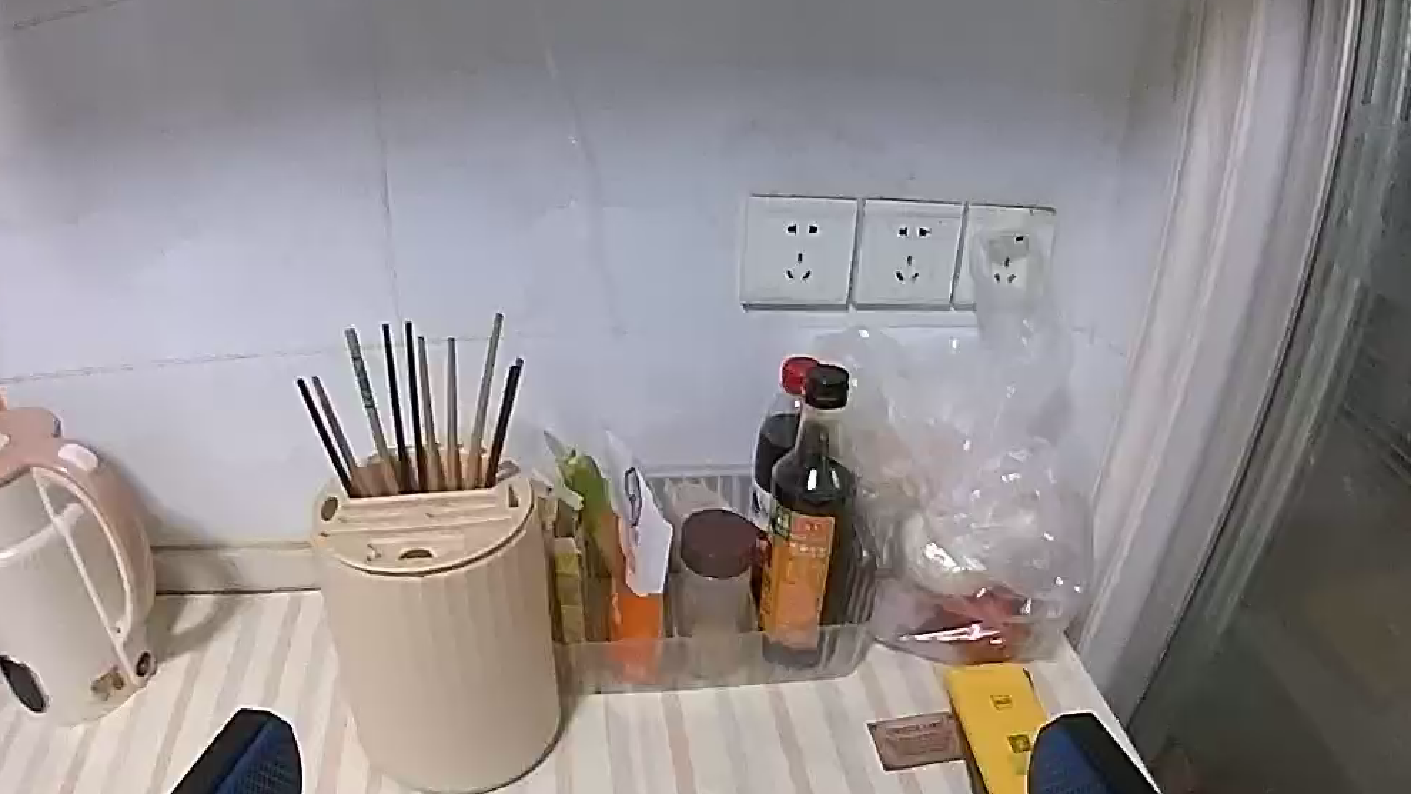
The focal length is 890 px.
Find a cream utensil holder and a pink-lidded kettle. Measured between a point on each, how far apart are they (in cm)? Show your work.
Cream utensil holder: pixel (435, 589), depth ≈ 48.4 cm
Pink-lidded kettle: pixel (46, 550), depth ≈ 53.2 cm
Gap in the image plane ≈ 32.9 cm
Depth gap = 53.2 - 48.4 = 4.8 cm
Distance = sqrt(gap in the image plane^2 + depth gap^2) = sqrt(32.9^2 + 4.8^2) = 33.2 cm
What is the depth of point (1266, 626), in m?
0.618
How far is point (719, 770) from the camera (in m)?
0.608
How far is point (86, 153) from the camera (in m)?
0.528
